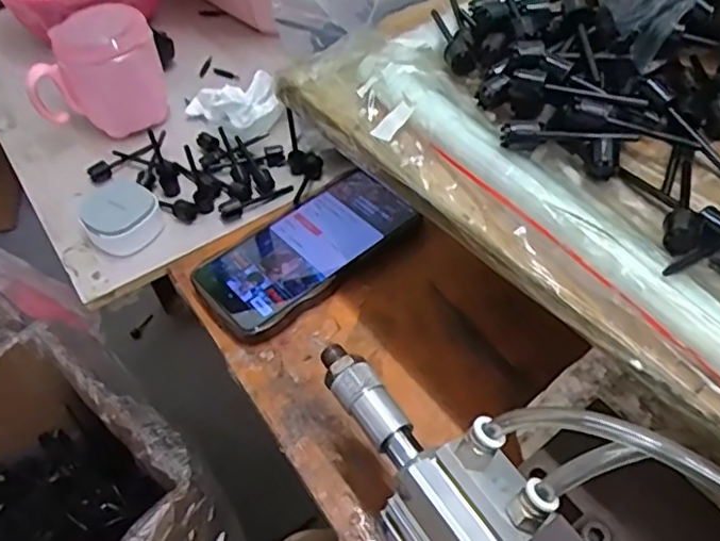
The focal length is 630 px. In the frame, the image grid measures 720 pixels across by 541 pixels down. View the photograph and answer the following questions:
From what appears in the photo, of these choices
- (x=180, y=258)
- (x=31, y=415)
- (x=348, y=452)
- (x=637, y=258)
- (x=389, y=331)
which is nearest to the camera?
(x=637, y=258)

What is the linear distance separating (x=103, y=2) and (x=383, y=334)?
392 millimetres

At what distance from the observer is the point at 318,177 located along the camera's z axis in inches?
20.34

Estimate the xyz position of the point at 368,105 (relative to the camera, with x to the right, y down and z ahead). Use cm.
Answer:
(0.5, -9.0, 34.9)

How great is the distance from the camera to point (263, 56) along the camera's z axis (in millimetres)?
625

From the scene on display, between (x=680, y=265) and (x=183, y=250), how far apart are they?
1.150 feet

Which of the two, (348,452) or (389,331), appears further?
(389,331)

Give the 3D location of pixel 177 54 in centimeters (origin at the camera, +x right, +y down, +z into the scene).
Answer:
(-18.5, -21.7, 63.8)

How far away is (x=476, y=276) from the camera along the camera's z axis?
1.462ft

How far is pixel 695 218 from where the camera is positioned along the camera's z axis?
0.868ft

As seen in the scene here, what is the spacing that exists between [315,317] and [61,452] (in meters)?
0.586

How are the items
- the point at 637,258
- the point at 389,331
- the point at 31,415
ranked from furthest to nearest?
1. the point at 31,415
2. the point at 389,331
3. the point at 637,258

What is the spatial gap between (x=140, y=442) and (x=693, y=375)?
0.580 m

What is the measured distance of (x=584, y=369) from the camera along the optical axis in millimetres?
340

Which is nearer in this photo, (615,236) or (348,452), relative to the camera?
(615,236)

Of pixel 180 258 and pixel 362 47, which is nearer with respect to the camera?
pixel 362 47

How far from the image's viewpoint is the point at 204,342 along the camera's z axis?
1.339 metres

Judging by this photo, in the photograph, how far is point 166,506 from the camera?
61.9cm

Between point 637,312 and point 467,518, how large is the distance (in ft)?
0.346

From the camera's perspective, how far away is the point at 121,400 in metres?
0.700

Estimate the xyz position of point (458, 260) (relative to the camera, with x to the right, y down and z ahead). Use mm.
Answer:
(70, -7, 452)

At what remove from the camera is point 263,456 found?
4.524 ft

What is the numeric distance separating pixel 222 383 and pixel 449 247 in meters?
1.003
